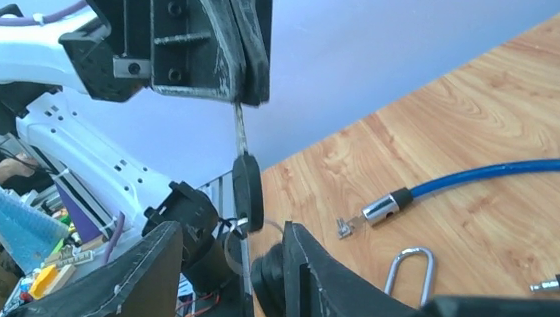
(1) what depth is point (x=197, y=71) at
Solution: 7.5 inches.
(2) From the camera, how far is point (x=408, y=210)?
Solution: 20.7 inches.
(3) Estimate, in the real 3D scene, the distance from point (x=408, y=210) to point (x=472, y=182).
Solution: 3.1 inches.
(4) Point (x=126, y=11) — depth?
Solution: 8.2 inches.
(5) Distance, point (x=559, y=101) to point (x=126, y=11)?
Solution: 21.6 inches.
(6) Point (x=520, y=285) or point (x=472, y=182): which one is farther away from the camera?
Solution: Point (x=472, y=182).
